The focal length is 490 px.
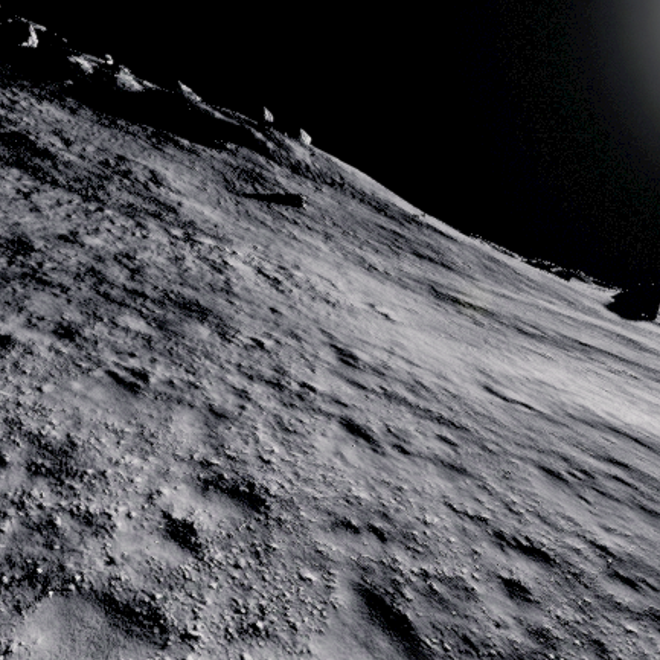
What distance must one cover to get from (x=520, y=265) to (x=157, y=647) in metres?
74.8

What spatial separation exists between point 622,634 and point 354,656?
3547 millimetres

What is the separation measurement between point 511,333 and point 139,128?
139 feet

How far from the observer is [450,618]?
4959 millimetres

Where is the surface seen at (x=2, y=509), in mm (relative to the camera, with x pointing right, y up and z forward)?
(-3241, -1823, 5097)

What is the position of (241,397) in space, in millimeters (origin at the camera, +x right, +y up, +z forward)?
(-1587, -1273, 9150)

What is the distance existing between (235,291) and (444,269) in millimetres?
31276

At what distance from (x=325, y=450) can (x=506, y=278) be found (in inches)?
2013

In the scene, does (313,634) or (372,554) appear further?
(372,554)

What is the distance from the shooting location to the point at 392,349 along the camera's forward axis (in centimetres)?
1561

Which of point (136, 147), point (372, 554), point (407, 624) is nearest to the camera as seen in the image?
point (407, 624)

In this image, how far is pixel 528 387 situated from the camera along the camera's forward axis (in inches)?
614

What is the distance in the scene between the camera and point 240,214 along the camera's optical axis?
115ft

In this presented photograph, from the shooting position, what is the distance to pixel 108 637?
3958 mm

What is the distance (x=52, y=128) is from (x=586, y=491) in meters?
41.7

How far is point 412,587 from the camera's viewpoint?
208 inches

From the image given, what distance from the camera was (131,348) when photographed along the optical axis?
33.3 feet

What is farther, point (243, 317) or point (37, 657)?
point (243, 317)

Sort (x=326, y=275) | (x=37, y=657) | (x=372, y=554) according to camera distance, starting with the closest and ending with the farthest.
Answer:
(x=37, y=657) → (x=372, y=554) → (x=326, y=275)

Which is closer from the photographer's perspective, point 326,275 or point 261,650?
point 261,650

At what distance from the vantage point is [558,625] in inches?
204

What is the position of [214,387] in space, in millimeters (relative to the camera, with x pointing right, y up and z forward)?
(-2093, -1110, 9240)

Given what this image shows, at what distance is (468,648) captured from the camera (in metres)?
4.62
